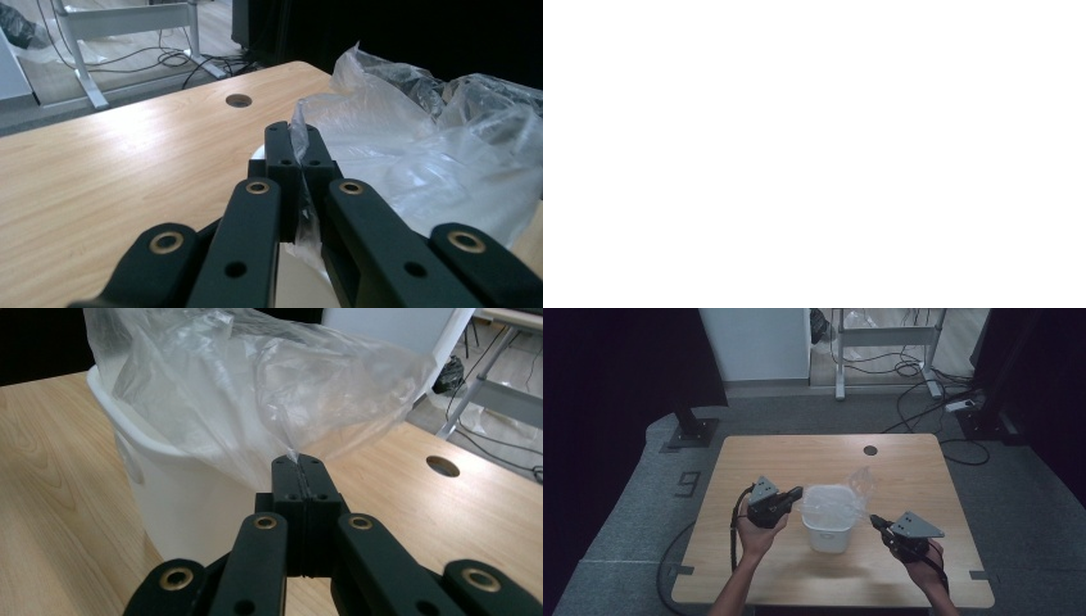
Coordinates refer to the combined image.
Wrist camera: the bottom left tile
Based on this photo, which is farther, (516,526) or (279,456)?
(516,526)

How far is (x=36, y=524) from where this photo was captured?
0.257 m

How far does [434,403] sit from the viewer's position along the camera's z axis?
203.4 centimetres

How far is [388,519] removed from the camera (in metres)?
0.326

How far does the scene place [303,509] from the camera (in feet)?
0.258

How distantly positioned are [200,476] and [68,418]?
0.364 meters

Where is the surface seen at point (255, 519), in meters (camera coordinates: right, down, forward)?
(-0.004, 0.015, 0.073)

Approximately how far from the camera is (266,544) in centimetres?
6.3

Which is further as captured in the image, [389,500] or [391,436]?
[391,436]

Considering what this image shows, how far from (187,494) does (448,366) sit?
2.619 metres

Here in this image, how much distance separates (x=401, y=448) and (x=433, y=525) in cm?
15.3

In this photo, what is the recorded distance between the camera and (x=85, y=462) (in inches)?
12.75

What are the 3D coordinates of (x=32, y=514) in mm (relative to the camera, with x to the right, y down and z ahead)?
(-228, 49, 265)

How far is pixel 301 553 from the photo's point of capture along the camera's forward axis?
0.265 feet

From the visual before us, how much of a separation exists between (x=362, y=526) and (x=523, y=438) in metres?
2.479

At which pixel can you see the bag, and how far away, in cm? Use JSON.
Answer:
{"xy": [269, 398], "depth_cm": 14.0}

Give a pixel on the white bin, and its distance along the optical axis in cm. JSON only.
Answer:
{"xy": [167, 494], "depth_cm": 15.6}

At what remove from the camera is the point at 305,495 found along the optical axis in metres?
0.084

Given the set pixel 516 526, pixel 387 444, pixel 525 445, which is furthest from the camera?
pixel 525 445
